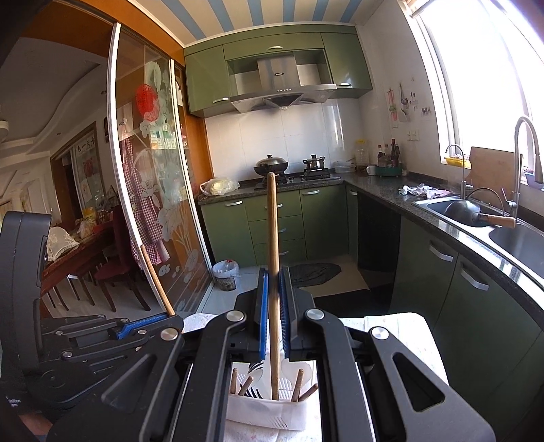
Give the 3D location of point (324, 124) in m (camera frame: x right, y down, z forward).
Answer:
(0.590, -1.080, 2.040)

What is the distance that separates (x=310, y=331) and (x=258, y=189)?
5.738 ft

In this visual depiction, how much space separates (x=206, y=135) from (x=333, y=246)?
1772 millimetres

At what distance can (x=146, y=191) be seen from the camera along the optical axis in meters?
1.10

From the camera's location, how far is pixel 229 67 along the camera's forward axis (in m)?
1.60

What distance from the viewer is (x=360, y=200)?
1380mm

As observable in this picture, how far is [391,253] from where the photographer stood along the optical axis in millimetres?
974

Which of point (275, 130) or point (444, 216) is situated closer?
point (444, 216)

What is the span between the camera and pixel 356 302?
1369mm

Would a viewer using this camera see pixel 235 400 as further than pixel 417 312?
No

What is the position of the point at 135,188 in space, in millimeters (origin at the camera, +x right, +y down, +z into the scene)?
(-758, -202, 991)

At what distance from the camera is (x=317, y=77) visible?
1.84 metres

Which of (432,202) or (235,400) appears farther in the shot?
(432,202)

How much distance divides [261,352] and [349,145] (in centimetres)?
239.6

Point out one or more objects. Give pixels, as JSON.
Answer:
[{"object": "white holder", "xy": [272, 413]}]

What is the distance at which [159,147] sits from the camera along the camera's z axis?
125.2 cm

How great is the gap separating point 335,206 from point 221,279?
1.17 meters

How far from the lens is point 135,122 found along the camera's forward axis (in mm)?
963
